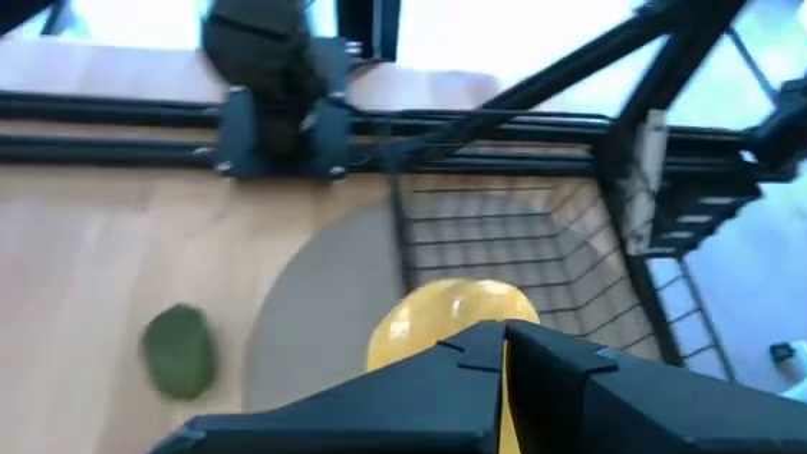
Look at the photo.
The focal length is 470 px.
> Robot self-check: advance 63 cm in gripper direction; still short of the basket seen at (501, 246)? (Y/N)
N
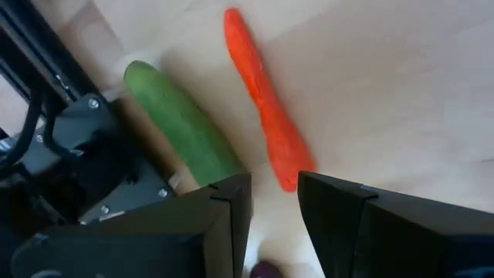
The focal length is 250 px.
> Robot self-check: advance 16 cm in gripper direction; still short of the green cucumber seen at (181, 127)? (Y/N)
N
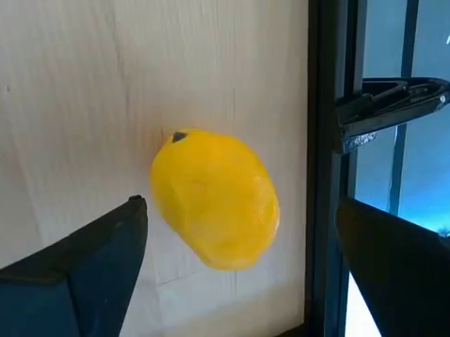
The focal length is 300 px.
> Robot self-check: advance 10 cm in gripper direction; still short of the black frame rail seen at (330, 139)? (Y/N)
N
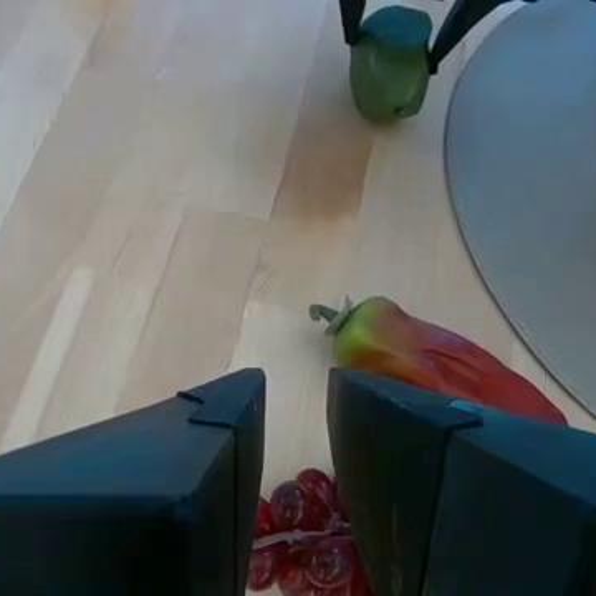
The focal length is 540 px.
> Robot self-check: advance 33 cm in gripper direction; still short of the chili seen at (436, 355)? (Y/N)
N
